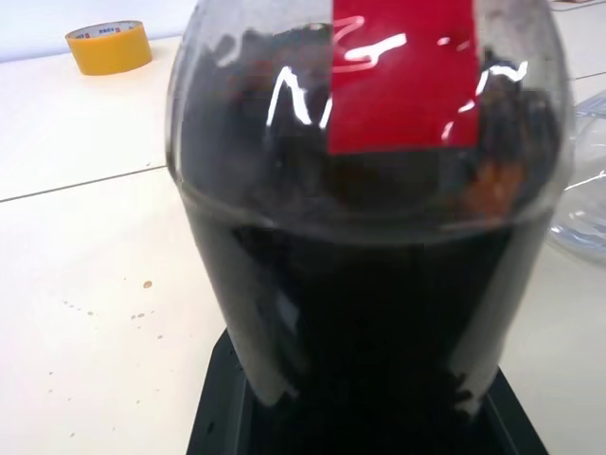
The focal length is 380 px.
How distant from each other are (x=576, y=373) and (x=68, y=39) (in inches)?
20.82

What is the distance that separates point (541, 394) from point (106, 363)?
0.510ft

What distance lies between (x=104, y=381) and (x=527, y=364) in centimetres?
15.3

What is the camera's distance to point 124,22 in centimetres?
46.5

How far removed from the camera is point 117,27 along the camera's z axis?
0.452 metres

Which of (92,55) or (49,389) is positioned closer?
(49,389)

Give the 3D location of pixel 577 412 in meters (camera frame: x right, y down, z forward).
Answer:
(0.086, 0.059, 0.117)

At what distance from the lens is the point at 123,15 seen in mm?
515

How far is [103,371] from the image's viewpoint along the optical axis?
14.1 centimetres

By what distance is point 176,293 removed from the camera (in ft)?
0.551

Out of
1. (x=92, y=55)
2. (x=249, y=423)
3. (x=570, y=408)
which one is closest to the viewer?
(x=249, y=423)

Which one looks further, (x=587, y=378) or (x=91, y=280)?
(x=91, y=280)

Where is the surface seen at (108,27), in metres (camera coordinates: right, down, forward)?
(-0.241, -0.245, 0.455)

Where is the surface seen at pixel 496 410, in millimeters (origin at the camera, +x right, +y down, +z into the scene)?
(33, 31, 63)

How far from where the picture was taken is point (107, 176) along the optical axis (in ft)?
0.843

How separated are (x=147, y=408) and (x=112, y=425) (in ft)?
0.039

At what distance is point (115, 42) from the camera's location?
41.7 cm

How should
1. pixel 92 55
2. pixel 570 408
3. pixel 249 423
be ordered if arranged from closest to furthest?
1. pixel 249 423
2. pixel 570 408
3. pixel 92 55

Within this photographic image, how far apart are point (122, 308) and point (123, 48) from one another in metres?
0.379

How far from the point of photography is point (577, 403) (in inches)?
4.70

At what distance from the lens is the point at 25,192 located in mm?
250

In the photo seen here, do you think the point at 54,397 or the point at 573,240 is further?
the point at 573,240

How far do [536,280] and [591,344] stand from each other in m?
0.033
